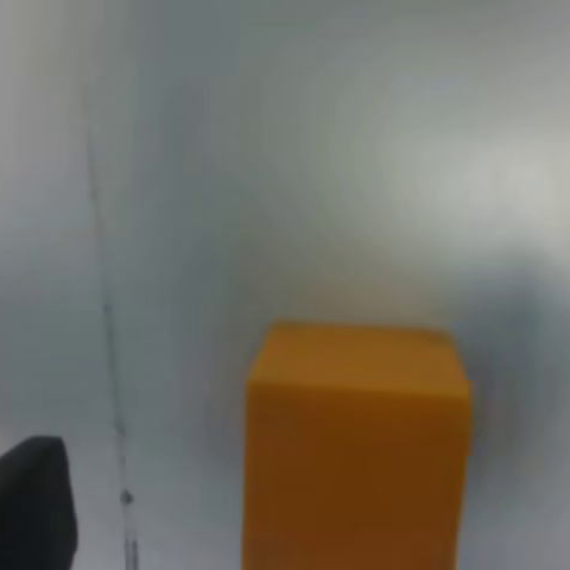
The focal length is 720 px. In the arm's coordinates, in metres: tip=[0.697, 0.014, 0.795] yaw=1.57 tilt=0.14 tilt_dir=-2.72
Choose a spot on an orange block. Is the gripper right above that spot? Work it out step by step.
Orange block: at (355, 439)
Where the gripper would land: (343, 448)
Offset right in the picture ≈ 0.002 m
Offset up in the picture ≈ 0.002 m
Picture right, in the arm's axes = (cos(yaw), sin(yaw)) = (cos(1.57), sin(1.57)) = (0.001, 1.000)
Picture up, in the arm's axes = (-sin(yaw), cos(yaw)) = (-1.000, 0.001)
Move = offset right × picture right + offset up × picture up = 0.002 × (0.001, 1.000) + 0.002 × (-1.000, 0.001) = (-0.002, 0.002) m
Target = tip + move = (0.697, 0.014) + (-0.002, 0.002) = (0.695, 0.016) m
Length of the move = √((-0.002)² + 0.002²) = 0.003 m
Lined up (within 0.02 m)? 0.003 < 0.02, so yes
